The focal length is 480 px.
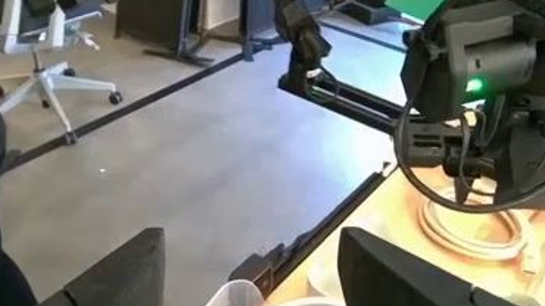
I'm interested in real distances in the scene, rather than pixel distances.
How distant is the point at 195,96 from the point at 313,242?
2042 millimetres

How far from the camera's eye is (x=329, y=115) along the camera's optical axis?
2.551 metres

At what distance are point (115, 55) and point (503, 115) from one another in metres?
2.762

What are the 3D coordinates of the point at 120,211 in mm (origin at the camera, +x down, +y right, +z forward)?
(225, -591, 1786)

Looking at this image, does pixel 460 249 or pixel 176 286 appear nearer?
pixel 460 249

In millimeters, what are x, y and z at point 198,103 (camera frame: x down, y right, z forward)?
(-260, -397, 2499)

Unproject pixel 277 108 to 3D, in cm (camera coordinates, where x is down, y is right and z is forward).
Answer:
(-23.6, 2.0, 255.8)

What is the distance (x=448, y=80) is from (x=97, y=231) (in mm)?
1578

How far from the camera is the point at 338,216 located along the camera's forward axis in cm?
67.2

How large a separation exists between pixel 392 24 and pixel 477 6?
3379 mm

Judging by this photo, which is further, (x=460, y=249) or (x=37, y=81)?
(x=37, y=81)

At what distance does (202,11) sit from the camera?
9.860 ft

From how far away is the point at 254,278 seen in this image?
0.498 m

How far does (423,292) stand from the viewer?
7.5 cm

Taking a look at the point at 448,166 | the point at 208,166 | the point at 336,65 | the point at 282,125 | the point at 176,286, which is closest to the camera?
the point at 448,166

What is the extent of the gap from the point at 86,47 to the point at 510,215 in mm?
2749

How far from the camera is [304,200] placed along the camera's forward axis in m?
1.977

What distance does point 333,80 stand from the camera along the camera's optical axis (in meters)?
0.956

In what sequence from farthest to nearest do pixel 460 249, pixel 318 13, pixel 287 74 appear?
pixel 318 13 → pixel 287 74 → pixel 460 249

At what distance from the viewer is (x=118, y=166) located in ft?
6.565

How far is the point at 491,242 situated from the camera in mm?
658

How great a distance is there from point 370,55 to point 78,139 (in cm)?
185.6

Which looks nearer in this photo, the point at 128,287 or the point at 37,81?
the point at 128,287
